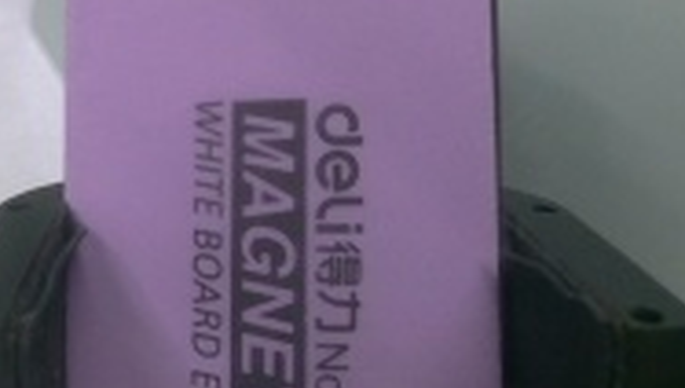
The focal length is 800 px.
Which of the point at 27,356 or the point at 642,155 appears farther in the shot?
the point at 642,155

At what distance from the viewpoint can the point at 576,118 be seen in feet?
0.436

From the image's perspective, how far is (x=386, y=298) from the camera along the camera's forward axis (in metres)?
0.078

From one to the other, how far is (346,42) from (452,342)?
3.1cm

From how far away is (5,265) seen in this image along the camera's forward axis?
0.235 feet

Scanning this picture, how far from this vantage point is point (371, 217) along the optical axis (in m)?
0.079

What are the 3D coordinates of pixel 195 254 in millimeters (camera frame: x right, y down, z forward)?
(-15, 6, 79)

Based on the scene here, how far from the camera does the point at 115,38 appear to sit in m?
0.083

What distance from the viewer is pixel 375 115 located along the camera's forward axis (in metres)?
0.081

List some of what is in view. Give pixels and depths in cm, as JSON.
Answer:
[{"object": "purple eraser", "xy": [287, 232], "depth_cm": 7.9}]

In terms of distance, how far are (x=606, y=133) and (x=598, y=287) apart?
6.1 centimetres

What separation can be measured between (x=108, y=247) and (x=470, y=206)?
3.6cm

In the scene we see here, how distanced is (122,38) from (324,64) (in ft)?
0.072

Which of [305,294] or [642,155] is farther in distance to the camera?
[642,155]

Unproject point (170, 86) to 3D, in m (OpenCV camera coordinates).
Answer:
(-0.018, -0.011, 0.082)

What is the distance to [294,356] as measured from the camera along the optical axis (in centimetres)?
7.7

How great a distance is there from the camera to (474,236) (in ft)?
0.259
